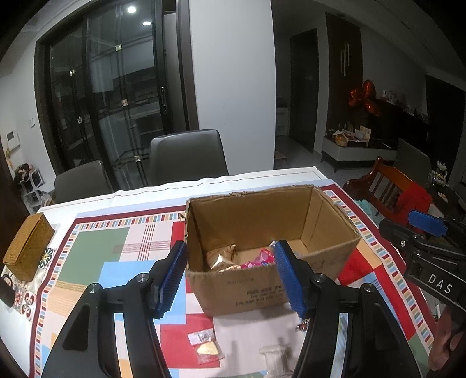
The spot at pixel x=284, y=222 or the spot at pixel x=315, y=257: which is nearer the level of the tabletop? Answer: It's the spot at pixel x=284, y=222.
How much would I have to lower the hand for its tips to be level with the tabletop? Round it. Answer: I'd estimate 21 cm.
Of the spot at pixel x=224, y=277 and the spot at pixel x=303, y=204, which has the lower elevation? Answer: The spot at pixel x=303, y=204 is lower.
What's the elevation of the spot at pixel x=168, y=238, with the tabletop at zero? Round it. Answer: It's 0 cm up.
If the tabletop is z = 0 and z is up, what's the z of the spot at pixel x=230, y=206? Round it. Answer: It's 13 cm up.
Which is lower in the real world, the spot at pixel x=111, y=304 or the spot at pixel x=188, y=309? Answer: The spot at pixel x=188, y=309 is lower.
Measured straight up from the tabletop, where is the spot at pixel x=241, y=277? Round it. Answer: Its height is 14 cm.
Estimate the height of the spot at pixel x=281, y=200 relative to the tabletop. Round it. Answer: Its height is 12 cm.
